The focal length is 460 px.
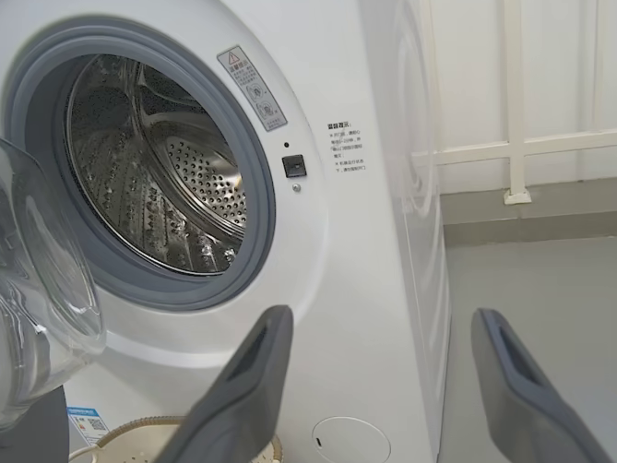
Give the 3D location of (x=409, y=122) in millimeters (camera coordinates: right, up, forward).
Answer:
(121, 131, 543)

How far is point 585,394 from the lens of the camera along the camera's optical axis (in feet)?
2.137

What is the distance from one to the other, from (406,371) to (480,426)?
243 mm

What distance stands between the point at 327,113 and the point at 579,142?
912 millimetres

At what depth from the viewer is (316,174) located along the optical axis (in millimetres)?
452

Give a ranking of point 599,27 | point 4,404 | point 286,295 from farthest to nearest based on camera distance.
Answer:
point 599,27 > point 286,295 > point 4,404

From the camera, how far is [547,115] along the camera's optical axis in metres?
1.092

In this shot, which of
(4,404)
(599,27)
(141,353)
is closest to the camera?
(4,404)

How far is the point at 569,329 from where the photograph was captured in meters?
0.793

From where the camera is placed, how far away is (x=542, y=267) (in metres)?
0.996

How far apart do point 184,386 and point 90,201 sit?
276 millimetres

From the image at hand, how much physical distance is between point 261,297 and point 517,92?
0.842m

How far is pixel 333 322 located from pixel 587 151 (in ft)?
3.262

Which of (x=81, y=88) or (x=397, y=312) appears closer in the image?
(x=397, y=312)

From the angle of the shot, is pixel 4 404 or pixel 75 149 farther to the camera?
pixel 75 149

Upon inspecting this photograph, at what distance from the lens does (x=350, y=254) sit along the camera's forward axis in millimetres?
463

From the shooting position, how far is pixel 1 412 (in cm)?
32.4

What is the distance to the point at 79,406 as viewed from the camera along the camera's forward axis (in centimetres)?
73.1

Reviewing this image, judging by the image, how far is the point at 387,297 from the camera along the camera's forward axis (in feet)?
1.541

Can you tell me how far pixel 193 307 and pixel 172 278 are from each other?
6.1 centimetres

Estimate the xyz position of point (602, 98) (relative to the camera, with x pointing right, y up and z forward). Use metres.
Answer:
(0.713, 0.327, 1.037)

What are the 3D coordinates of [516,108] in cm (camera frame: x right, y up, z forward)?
(49.6, 29.7, 105.5)

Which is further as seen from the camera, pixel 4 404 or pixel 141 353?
pixel 141 353
